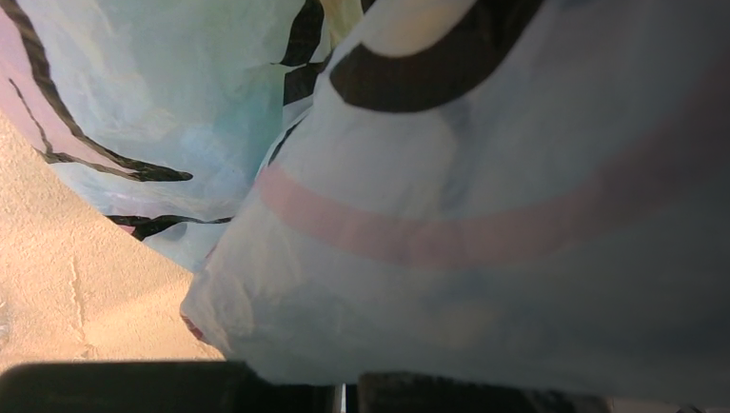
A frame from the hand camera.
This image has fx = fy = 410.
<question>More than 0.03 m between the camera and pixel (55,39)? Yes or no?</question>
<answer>yes</answer>
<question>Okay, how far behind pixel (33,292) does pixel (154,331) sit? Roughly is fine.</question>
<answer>0.04 m</answer>
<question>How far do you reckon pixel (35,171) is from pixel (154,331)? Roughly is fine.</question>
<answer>0.09 m</answer>
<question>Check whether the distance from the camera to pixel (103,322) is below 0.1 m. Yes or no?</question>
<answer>no</answer>
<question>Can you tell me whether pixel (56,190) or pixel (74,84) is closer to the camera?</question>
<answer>pixel (74,84)</answer>
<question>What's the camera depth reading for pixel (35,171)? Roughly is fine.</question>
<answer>0.12 m</answer>
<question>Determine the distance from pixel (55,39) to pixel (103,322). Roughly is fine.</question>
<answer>0.13 m</answer>
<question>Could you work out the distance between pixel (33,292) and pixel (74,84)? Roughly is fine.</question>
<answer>0.10 m</answer>
